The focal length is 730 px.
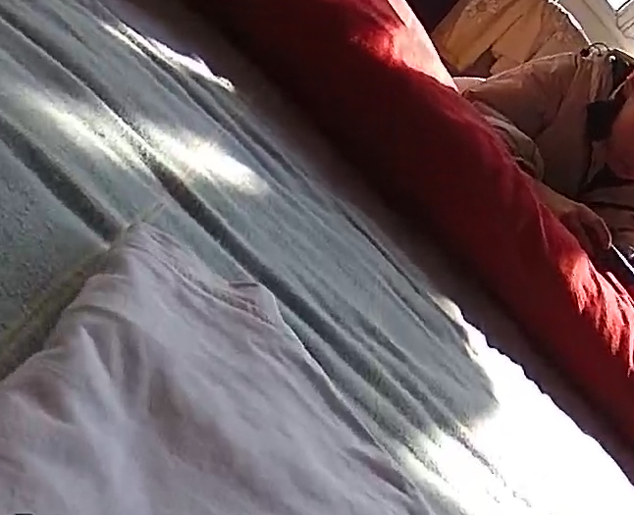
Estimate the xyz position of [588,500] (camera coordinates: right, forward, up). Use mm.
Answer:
(222, 543, -191)

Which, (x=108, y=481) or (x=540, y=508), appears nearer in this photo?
(x=108, y=481)

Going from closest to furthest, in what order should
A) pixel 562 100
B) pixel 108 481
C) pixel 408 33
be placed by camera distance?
1. pixel 108 481
2. pixel 408 33
3. pixel 562 100

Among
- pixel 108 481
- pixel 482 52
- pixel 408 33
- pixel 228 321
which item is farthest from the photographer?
pixel 482 52

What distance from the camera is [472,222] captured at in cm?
69.5

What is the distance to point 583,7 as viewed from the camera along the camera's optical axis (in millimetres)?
2148

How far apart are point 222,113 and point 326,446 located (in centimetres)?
29.6

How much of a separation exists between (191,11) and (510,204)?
0.350m

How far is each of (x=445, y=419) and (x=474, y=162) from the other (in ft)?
1.083

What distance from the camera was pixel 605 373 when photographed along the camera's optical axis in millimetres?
750

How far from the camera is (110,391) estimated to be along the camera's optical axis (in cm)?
19.3

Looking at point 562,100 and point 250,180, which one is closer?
point 250,180

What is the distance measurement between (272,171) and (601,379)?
46.7cm

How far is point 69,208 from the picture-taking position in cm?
27.7

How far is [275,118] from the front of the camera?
58.4 centimetres

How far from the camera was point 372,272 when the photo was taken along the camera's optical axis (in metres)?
0.501

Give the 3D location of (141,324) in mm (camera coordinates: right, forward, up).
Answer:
(-54, 223, -20)

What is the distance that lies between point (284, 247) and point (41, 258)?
191 mm

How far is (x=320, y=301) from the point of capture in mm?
400

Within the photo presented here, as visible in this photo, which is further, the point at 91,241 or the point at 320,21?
the point at 320,21

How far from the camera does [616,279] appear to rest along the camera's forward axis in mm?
914

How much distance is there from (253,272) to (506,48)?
147.6 cm

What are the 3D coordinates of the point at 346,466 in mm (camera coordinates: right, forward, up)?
(11, 262, -76)
